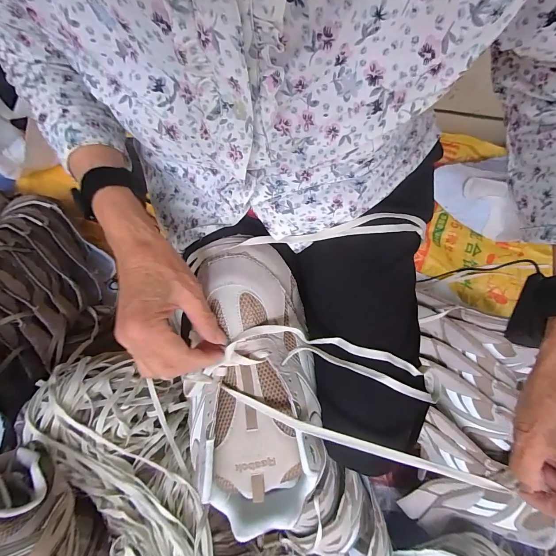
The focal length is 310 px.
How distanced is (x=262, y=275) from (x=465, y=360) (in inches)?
18.72

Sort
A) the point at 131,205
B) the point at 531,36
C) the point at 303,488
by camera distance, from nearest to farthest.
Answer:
the point at 531,36 → the point at 131,205 → the point at 303,488

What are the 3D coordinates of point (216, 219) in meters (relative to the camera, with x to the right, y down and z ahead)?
(-0.067, -0.067, 0.358)

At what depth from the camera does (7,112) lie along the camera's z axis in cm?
76.1

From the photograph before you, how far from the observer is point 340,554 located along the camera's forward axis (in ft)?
1.788

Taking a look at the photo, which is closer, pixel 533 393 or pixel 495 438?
pixel 533 393

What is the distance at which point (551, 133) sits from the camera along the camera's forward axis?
0.245 meters

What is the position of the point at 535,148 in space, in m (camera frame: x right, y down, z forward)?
(0.239, -0.120, 0.263)

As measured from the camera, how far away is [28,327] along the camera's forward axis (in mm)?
575

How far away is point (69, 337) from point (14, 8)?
538 millimetres

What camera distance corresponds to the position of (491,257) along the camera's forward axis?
2.426 feet

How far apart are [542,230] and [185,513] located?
1.984ft

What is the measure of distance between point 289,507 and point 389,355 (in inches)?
7.35

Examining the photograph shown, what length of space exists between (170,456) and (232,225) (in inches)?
15.73

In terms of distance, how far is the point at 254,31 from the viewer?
0.172 meters

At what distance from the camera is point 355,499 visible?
1.792 feet

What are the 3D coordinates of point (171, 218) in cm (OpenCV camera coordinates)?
(-12.3, -7.1, 37.9)

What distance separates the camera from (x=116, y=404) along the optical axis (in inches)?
18.70

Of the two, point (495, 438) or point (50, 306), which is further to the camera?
point (50, 306)

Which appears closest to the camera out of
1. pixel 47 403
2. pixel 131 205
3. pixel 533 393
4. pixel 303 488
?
pixel 533 393

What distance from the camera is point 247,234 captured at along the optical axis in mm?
358

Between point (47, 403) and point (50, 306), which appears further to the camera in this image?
point (50, 306)

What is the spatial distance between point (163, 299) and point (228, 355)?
0.280ft
